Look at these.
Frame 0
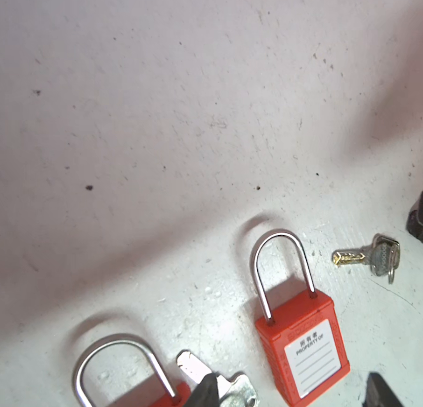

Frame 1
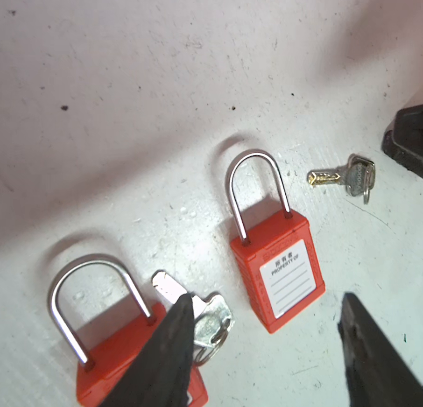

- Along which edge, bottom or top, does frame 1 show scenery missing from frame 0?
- Bottom.
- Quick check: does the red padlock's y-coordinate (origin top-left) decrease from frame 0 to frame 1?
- Yes.
